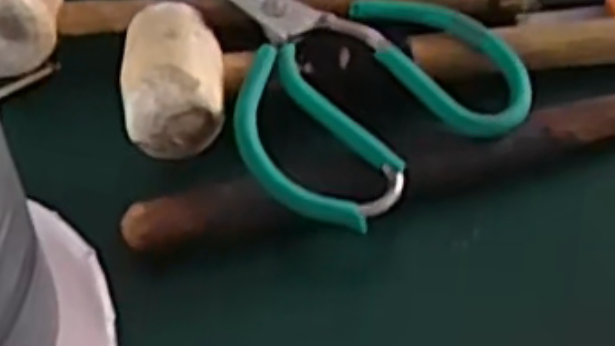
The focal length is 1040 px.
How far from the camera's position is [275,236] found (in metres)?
0.43

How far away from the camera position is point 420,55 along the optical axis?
1.556 ft

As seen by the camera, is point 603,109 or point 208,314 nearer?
point 208,314

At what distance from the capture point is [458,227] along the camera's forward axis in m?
0.43

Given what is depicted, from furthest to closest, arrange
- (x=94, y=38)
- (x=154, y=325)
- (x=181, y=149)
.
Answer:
(x=94, y=38)
(x=181, y=149)
(x=154, y=325)

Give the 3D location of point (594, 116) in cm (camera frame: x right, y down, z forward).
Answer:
(12.4, -2.4, 44.6)

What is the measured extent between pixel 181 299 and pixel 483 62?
0.17 m

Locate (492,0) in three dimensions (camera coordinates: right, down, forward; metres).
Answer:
(0.089, -0.082, 0.497)

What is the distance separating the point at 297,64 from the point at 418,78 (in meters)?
0.06

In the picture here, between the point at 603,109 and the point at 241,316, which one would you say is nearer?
the point at 241,316

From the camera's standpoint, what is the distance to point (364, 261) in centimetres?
42.1

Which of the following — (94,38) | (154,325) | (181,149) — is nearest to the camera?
(154,325)

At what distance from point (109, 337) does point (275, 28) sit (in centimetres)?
16.6

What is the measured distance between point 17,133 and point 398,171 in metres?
0.19

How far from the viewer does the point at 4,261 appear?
30.2 centimetres

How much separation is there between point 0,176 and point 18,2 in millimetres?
197

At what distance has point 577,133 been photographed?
44.3cm

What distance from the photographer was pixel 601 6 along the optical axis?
52.1 centimetres

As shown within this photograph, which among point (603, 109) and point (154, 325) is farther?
point (603, 109)

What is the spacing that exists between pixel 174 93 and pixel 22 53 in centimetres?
9.4

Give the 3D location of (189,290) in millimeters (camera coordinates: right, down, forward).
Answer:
(-47, 47, 414)

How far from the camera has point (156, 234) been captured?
1.377ft

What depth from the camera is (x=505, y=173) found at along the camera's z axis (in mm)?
437
